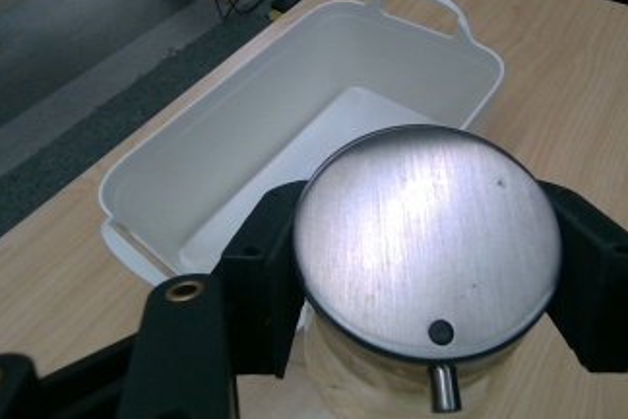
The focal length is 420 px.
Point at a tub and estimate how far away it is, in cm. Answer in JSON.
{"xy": [282, 138], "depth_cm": 39.2}
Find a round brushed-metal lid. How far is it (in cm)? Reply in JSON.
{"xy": [423, 249], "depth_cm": 7.5}
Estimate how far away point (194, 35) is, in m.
1.597
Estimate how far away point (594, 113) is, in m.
0.394
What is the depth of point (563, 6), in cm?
49.2
